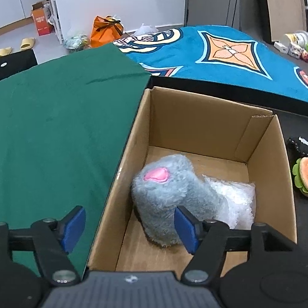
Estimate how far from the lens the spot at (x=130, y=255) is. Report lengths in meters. The spot at (x=130, y=255) sits about 0.218 meters away.
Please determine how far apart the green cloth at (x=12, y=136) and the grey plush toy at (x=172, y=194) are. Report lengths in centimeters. 31.9 centimeters
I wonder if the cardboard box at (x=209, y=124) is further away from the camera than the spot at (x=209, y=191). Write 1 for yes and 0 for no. 1
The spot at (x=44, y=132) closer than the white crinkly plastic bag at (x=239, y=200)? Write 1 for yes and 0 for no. 0
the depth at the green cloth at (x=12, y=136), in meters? Somewhere near 0.342 meters.
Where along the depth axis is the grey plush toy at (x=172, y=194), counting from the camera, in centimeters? Its depth is about 17.5 centimeters.
